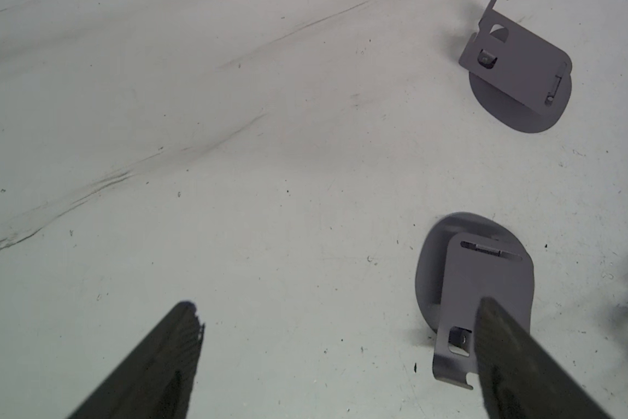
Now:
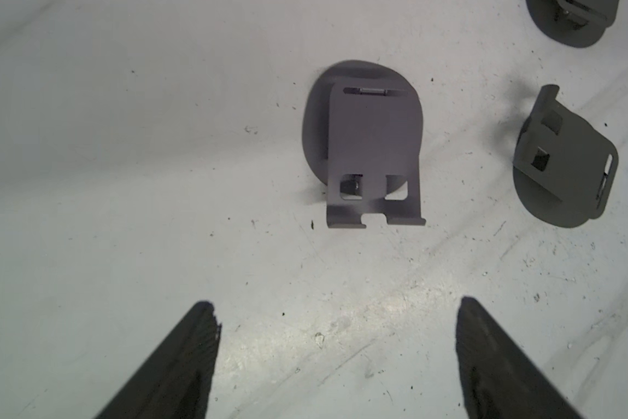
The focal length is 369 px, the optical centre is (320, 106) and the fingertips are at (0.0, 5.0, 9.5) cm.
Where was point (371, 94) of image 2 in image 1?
[486, 252]
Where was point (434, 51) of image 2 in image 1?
[549, 217]
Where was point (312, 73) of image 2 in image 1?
[431, 218]
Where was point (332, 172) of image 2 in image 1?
[442, 320]
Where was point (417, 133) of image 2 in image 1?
[528, 299]
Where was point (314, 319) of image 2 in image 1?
out of view
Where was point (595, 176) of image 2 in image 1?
out of view
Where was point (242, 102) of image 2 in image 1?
[368, 233]
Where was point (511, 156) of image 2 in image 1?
out of view
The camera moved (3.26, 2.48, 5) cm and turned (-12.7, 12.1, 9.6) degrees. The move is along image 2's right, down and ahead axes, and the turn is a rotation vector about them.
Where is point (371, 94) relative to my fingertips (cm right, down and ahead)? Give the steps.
Same point in image 1: (486, 252)
Lens distortion: small, but non-square pixels can throw off triangulation
Estimated depth ≈ 23.1 cm
Right of the camera = (x - centre x) · depth / focal length = (371 - 320) · 23.1 / 369 = 3.2 cm
Down from the camera = (y - centre y) · depth / focal length = (94 - 106) · 23.1 / 369 = -0.8 cm
Offset = (right, down, depth) - fingertips = (3.2, -0.8, 23.1) - (0.0, 5.0, 9.5) = (3.2, -5.8, 13.6) cm
Between the fingers? no
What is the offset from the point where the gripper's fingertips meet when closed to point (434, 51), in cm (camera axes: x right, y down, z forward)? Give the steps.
Same point in image 1: (549, 217)
Lens distortion: small, but non-square pixels can throw off triangulation
Estimated depth ≈ 26.2 cm
Right of the camera ≈ 8.1 cm
Down from the camera ≈ -3.7 cm
Offset = (right, down, depth) - fingertips = (8.1, -3.7, 26.2) - (0.0, 5.0, 9.5) = (8.1, -8.7, 16.7) cm
Between the fingers? no
